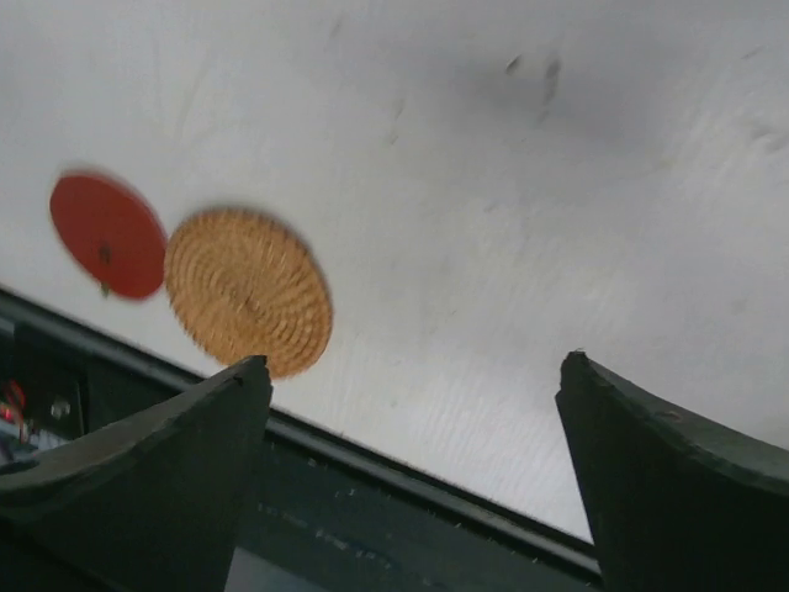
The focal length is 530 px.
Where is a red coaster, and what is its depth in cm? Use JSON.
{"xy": [107, 225], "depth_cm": 31.6}
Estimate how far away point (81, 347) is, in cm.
38.7
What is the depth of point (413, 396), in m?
0.305
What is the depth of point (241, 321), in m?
0.311
